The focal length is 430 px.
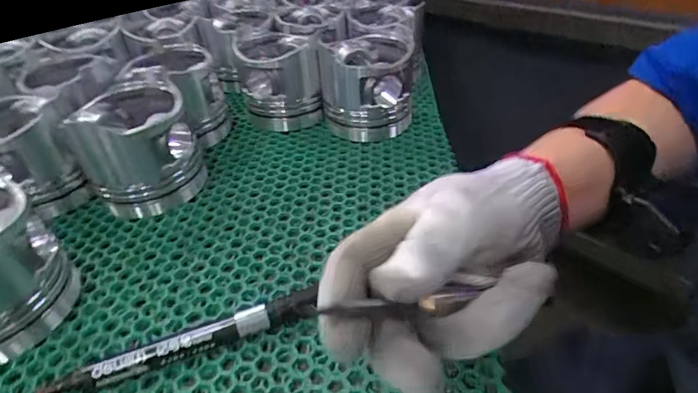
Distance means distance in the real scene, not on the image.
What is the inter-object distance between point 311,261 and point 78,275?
0.164m

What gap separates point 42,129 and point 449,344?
0.335m

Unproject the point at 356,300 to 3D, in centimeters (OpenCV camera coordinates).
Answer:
(0.3, 4.2, 17.5)

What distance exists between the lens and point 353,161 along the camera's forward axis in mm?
398

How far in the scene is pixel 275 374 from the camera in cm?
24.2

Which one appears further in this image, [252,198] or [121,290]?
[252,198]

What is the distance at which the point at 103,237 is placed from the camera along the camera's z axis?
1.092ft

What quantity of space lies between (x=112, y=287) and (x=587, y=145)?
1.081 ft

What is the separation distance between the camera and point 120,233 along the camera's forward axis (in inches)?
13.22

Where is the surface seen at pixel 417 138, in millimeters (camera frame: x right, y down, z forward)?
(68, -57, 423)

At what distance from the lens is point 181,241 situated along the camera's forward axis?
325 millimetres

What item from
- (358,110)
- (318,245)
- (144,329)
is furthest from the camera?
(358,110)

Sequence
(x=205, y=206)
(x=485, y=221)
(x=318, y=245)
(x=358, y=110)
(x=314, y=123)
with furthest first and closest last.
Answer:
(x=314, y=123) → (x=358, y=110) → (x=205, y=206) → (x=318, y=245) → (x=485, y=221)

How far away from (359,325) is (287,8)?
0.499 meters

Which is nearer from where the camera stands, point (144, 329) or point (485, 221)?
point (485, 221)

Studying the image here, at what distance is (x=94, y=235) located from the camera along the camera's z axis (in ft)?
1.104

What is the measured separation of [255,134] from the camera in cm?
43.9

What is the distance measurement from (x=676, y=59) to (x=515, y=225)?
19.7 cm

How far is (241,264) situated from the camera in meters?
0.304

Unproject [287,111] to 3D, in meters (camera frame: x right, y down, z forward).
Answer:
(-0.062, -0.086, 0.433)

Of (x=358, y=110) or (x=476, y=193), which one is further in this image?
(x=358, y=110)

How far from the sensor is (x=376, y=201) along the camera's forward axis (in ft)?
1.150

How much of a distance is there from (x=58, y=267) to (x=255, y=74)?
0.778 feet
